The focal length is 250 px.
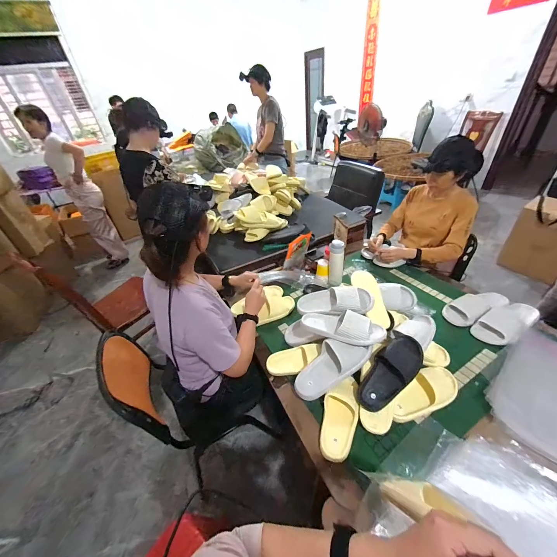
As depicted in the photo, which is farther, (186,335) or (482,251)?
(482,251)

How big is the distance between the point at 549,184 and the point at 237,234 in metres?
2.142

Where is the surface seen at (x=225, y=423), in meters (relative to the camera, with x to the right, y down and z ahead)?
(-0.201, 0.554, 0.944)

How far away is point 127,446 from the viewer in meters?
1.196

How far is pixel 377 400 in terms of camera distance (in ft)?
2.243

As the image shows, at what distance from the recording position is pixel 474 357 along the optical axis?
80.1 centimetres

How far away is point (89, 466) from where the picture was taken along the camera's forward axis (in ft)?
3.808

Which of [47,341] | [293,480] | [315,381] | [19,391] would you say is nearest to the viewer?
[315,381]

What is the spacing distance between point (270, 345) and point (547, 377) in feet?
2.718

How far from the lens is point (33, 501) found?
1.084m

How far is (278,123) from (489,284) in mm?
2178

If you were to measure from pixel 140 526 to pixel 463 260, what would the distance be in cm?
183.8

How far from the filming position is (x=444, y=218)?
1.178 metres

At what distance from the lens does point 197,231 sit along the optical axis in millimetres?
693

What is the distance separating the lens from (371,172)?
5.502 feet

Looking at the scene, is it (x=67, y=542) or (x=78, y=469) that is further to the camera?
(x=78, y=469)

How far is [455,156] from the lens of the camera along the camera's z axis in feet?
3.553

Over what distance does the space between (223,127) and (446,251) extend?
2197mm

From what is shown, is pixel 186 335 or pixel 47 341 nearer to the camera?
pixel 186 335

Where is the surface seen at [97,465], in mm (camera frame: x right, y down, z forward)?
(-850, 877, 1157)

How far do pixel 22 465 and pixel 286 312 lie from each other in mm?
1492

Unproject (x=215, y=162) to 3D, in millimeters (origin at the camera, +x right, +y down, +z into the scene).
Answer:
(-620, -1131, 2412)

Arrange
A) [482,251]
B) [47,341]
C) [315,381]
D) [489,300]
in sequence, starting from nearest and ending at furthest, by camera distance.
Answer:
[315,381] → [489,300] → [47,341] → [482,251]
